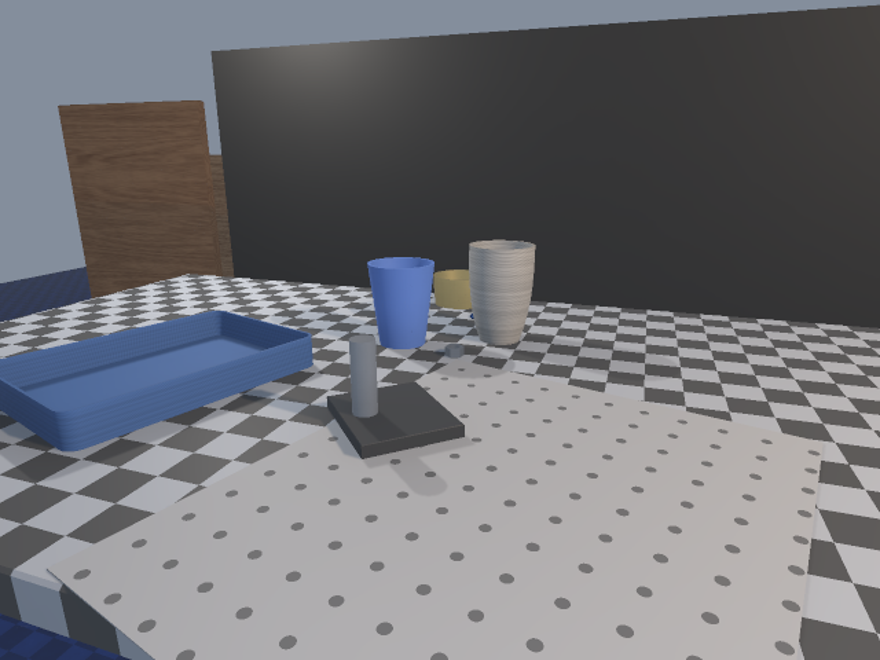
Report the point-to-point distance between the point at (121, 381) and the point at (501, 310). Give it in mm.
336 mm
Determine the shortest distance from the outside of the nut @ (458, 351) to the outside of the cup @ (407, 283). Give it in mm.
32 mm
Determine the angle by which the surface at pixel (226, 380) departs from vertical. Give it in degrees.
0°
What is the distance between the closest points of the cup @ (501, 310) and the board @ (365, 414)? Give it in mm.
137 mm
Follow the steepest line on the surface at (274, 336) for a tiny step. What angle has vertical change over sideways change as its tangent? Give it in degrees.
90°
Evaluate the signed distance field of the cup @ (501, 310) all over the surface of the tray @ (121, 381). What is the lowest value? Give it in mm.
161 mm
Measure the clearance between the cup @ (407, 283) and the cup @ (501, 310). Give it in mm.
35 mm
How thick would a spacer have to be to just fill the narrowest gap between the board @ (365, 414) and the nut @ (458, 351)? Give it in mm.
88 mm
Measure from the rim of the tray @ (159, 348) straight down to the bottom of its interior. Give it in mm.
26 mm
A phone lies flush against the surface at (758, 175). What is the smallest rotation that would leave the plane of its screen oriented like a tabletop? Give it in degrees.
90°
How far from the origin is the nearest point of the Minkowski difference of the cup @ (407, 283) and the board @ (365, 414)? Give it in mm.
108 mm
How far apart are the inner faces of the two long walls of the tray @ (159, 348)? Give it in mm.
145 mm
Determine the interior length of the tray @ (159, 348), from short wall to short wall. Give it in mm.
204 mm
